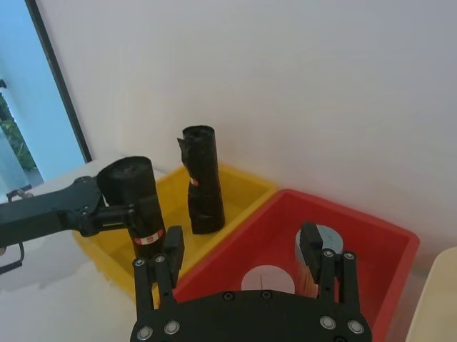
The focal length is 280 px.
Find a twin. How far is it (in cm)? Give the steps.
Position in the image: (201, 182)
Opposite edges: (195, 126), (208, 234)
Size in pixels = √((208 - 195)² + (234 - 126)²) = 109 px
Actual size ≈ 16.1 cm
Distance from the camera = focal length × actual size / size in pixels = 280 × 16.1 / 109 = 41.4 cm
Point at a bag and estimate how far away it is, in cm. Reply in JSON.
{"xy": [136, 203], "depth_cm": 29.4}
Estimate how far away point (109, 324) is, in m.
0.320
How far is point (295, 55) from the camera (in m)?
0.330
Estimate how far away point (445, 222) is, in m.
0.304
